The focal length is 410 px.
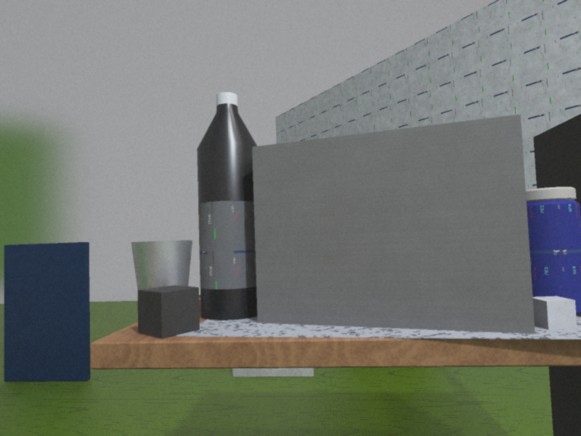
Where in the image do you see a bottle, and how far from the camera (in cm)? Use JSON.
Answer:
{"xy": [226, 216], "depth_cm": 53.6}

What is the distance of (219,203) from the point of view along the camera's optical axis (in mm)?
538

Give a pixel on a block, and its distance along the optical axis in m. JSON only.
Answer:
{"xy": [554, 312], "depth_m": 0.418}

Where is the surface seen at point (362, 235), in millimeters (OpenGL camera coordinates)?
(81, -20, -465)

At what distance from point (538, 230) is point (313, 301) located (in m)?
0.279

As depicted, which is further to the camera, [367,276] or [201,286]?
[201,286]

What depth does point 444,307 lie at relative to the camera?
43.2cm

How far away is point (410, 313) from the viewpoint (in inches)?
17.48

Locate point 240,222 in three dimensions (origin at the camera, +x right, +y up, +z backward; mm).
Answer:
(-67, -6, -540)

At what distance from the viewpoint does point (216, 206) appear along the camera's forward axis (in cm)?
53.8

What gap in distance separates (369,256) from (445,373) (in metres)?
1.965

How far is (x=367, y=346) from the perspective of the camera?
0.411 m

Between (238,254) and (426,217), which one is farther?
(238,254)

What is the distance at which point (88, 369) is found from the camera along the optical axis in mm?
2220

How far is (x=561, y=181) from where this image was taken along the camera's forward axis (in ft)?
3.422

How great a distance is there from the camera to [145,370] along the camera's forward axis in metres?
2.352

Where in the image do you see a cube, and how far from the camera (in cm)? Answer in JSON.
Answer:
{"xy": [168, 310], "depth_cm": 44.7}

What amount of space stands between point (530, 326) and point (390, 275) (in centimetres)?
14.3

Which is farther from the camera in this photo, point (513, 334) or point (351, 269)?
point (351, 269)

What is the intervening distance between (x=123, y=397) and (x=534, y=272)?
1.998 meters

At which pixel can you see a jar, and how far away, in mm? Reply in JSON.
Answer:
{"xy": [555, 243], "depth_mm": 475}
